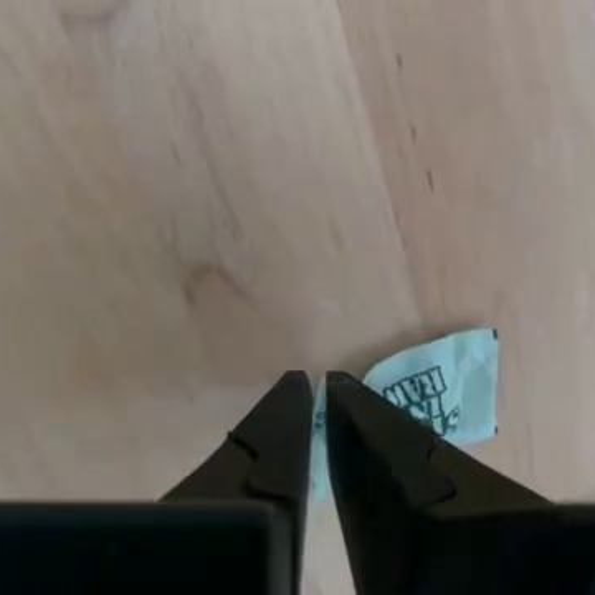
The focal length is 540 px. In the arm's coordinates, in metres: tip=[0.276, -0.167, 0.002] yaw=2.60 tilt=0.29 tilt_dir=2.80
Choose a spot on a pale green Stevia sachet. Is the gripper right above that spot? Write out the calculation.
Pale green Stevia sachet: pixel (438, 392)
Where the gripper would land: (303, 376)
Gap right in the picture ~ 0.030 m
Gap up in the picture ~ -0.005 m
Picture right, in the arm's axes = (cos(yaw), sin(yaw)) = (cos(2.60), sin(2.60)) = (-0.857, 0.516)
Picture up, in the arm's axes = (-sin(yaw), cos(yaw)) = (-0.516, -0.857)
Move = gap right * picture right + gap up * picture up = 0.030 * (-0.857, 0.516) + (-0.005) * (-0.516, -0.857) = (-0.023, 0.020) m
Goal = tip + move = (0.276, -0.167) + (-0.023, 0.020) = (0.253, -0.147) m
Length of the move = sqrt((-0.023)**2 + 0.020**2) = 0.030 m
Lined up (within 0.02 m)? 0.030 >= 0.02, so no
